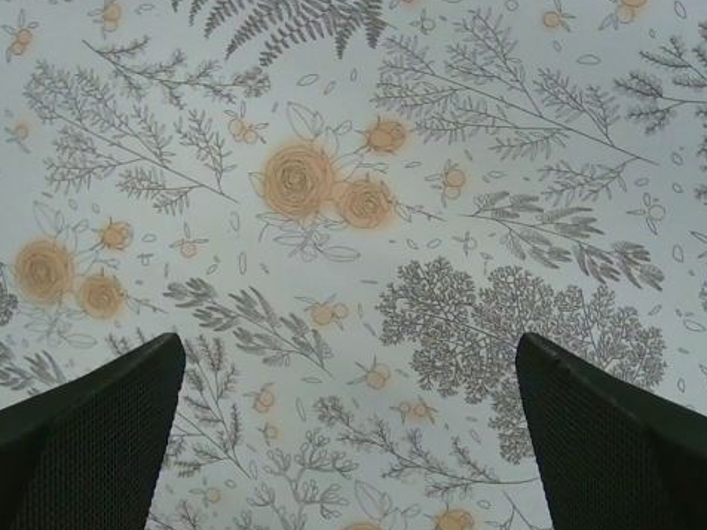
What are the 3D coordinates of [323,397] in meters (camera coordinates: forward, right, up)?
(0.336, -0.017, -0.076)

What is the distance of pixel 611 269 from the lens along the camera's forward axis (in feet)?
1.01

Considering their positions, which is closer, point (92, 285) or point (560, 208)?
point (560, 208)

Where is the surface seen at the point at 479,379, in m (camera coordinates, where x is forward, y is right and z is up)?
(0.321, 0.069, -0.063)

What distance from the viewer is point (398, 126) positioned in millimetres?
324

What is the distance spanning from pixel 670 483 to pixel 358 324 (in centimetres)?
25.8

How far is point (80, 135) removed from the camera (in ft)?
1.16

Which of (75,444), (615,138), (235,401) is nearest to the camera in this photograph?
(75,444)

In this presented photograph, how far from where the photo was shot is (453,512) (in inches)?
12.82

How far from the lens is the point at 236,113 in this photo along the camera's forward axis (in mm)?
338

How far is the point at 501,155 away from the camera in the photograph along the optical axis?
0.32m

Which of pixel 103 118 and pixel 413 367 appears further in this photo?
pixel 103 118

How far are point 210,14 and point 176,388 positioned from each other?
26.6 centimetres

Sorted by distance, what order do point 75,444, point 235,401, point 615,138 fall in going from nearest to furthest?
1. point 75,444
2. point 615,138
3. point 235,401

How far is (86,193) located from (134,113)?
0.06 meters

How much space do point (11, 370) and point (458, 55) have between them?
13.09 inches

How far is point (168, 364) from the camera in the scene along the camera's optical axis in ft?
0.44

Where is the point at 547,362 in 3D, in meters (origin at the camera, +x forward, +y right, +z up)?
(0.126, 0.042, -0.021)

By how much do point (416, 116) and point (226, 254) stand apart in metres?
0.13

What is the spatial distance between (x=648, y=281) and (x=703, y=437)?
0.25m

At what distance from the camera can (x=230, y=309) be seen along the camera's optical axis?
0.34 metres

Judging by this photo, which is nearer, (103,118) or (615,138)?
(615,138)

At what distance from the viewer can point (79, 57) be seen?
0.35m
